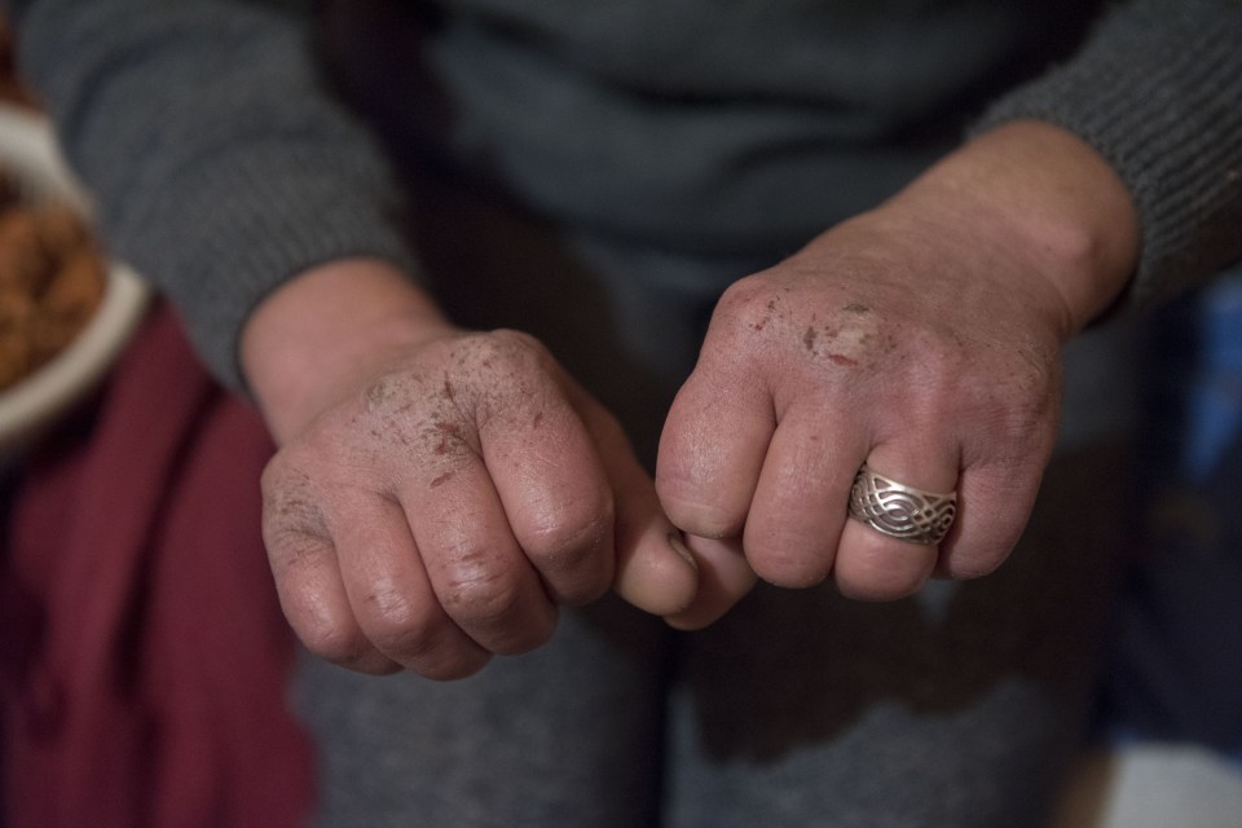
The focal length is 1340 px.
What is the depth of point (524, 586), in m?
0.268
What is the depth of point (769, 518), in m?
0.263
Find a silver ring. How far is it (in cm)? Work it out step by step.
Location: (902, 509)
Edge pixels: (850, 492), (952, 524)
Apparent size = sqrt((952 - 850)**2 + (524 - 492)**2) = 107 px
Physical size ~ 2.1 cm
Depth = focal length * physical size / apparent size = 1340 * 2.1 / 107 = 26.3 cm
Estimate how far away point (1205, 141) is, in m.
0.331
